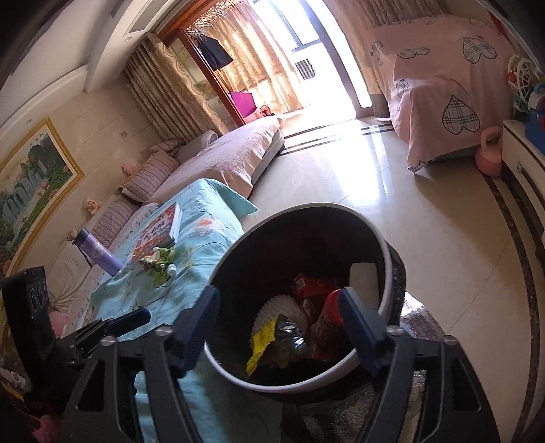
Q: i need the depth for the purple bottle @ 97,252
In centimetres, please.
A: around 47.8 cm
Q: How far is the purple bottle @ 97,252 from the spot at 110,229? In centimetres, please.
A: around 168.7 cm
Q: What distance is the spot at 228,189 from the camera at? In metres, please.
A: around 0.782 m
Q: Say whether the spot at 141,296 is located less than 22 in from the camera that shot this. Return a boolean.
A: true
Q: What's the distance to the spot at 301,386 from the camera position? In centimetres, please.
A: around 11.1 cm
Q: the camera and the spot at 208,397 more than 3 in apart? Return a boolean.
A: true
